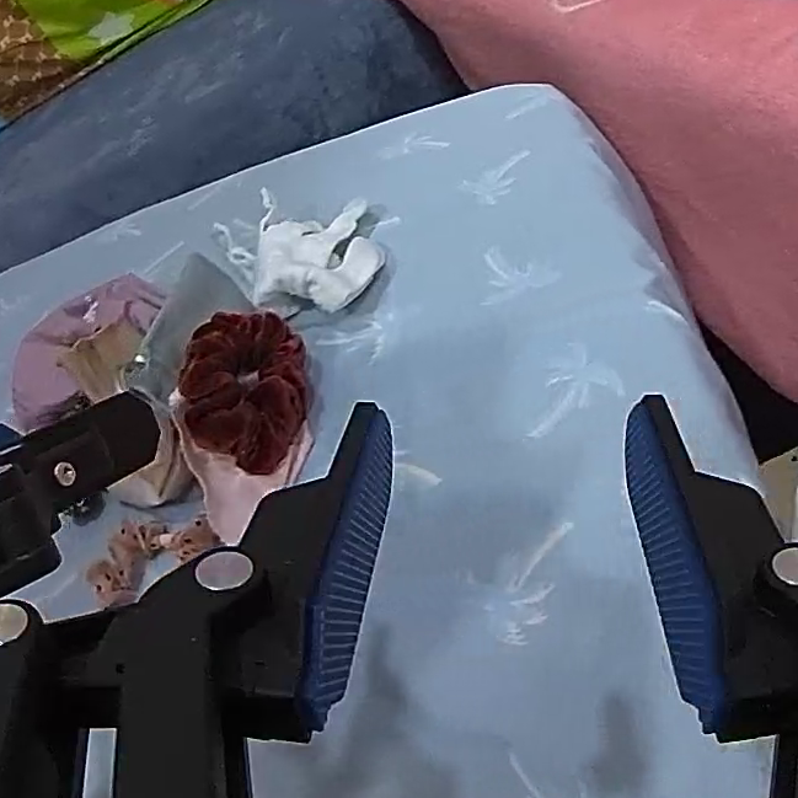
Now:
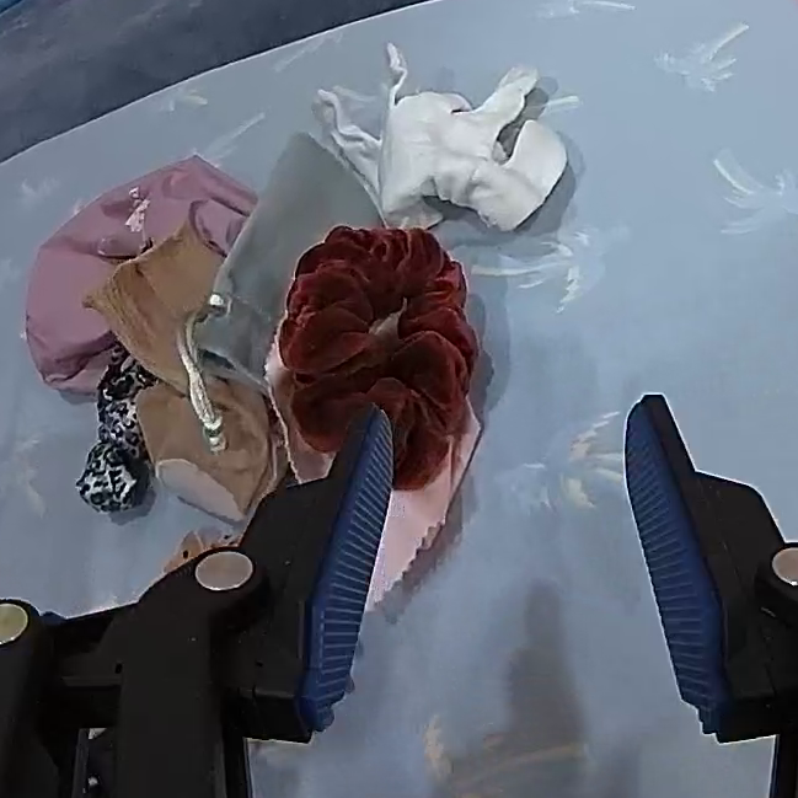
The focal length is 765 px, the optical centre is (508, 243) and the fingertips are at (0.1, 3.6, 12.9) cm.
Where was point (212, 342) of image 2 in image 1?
[136, 384]
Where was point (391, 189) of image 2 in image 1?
[257, 289]
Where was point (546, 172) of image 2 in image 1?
[363, 272]
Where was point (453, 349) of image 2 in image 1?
[289, 386]
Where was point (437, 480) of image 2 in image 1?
[278, 471]
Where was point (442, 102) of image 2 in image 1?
[296, 228]
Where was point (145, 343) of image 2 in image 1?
[95, 388]
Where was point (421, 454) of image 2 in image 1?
[267, 451]
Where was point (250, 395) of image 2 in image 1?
[162, 418]
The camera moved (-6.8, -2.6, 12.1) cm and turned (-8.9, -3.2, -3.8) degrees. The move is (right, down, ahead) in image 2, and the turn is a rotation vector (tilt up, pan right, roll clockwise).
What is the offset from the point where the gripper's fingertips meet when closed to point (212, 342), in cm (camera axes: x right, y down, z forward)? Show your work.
Match in image 1: (136, 384)
Lens distortion: too large to triangulate
Depth by eye ≈ 21.4 cm
Right of the camera ≈ -8.8 cm
Down from the camera ≈ 2.9 cm
Offset = (right, down, depth) − fingertips = (-8.8, 2.9, 21.4) − (0.1, 3.6, 12.9) = (-8.9, -0.7, 8.5) cm
Would the fingertips close on that exact spot? no
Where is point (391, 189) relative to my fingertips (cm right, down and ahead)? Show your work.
Match in image 1: (257, 289)
Lens distortion: too large to triangulate
Depth by eye ≈ 27.7 cm
Right of the camera = (x − centre x) × depth ÷ focal length = (391 − 508) × 27.7 ÷ 765 = -4.2 cm
Down from the camera = (y − centre y) × depth ÷ focal length = (189 − 243) × 27.7 ÷ 765 = -2.0 cm
Offset = (right, down, depth) − fingertips = (-4.2, -2.0, 27.7) − (0.1, 3.6, 12.9) = (-4.3, -5.6, 14.8) cm
Would the fingertips close on that exact spot? no
